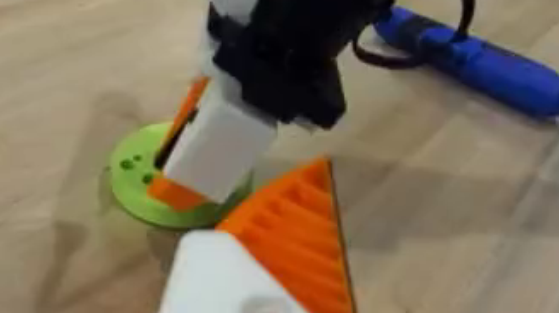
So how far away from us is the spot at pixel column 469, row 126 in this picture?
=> around 533 millimeters
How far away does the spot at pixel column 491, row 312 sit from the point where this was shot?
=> around 367 millimeters
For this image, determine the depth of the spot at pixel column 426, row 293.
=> around 372 millimeters
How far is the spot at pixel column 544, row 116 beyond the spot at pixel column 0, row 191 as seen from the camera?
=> around 158 millimeters
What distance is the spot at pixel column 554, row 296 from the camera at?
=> around 385 millimeters
